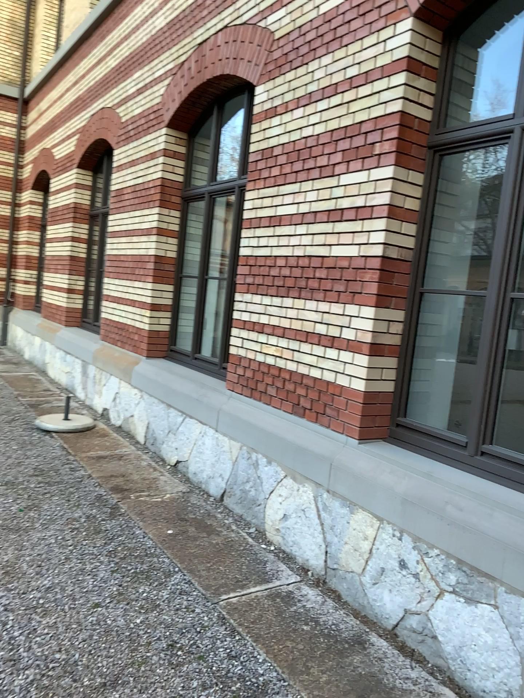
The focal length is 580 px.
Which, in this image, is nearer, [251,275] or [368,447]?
[368,447]

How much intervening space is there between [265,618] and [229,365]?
2040 mm

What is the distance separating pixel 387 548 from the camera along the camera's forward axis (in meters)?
2.94

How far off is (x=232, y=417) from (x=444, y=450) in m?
1.70

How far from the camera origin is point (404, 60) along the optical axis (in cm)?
317

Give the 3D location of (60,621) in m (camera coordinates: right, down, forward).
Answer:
(-0.93, 1.31, 2.69)

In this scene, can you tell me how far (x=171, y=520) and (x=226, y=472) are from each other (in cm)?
59

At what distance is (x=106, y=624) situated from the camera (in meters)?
2.70

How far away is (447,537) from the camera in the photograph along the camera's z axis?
263 centimetres

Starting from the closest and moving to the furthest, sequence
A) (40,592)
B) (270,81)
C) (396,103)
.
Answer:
1. (40,592)
2. (396,103)
3. (270,81)

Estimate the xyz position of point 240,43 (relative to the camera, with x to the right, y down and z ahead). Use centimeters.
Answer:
(-17, -240, 465)

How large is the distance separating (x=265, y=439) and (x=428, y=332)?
1295 millimetres

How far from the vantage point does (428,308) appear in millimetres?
3521

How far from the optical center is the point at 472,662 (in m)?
2.46

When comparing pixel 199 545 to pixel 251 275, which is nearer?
pixel 199 545

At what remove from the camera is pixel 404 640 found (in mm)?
2803

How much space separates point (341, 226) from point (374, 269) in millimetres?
392

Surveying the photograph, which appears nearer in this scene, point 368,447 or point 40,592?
point 40,592

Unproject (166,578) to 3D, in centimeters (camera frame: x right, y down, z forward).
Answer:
(-52, 130, 317)

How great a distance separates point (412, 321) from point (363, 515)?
3.88 ft

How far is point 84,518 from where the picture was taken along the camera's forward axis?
12.6 feet

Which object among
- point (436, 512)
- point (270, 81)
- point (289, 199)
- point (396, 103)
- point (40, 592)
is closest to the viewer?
point (436, 512)

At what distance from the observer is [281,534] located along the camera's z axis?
369 cm
